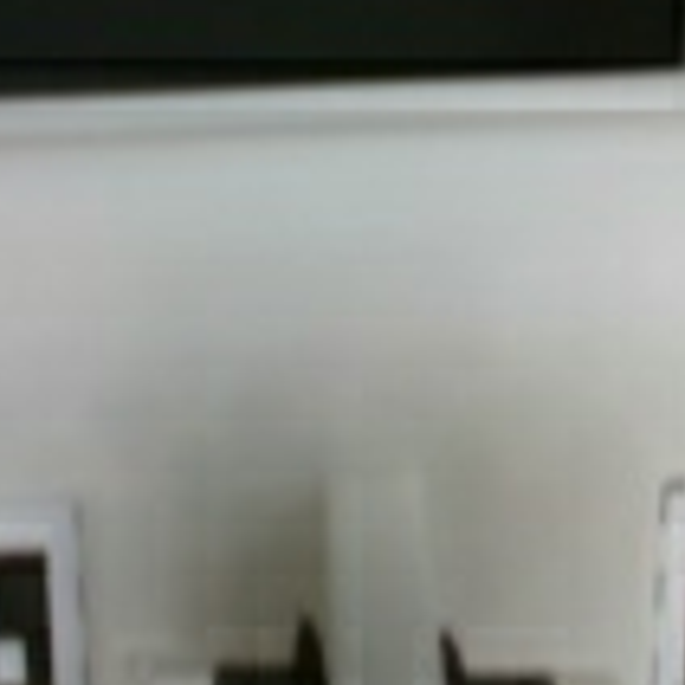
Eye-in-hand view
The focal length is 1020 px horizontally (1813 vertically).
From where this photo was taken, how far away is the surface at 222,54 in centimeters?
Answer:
15.2 centimetres
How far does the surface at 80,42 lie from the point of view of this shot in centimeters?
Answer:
14.8 centimetres
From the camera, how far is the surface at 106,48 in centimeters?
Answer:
14.9 centimetres
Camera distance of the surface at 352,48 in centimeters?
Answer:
15.4 centimetres
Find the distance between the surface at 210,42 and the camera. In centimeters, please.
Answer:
15.1 centimetres
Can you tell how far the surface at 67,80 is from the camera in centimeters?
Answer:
15.0 centimetres
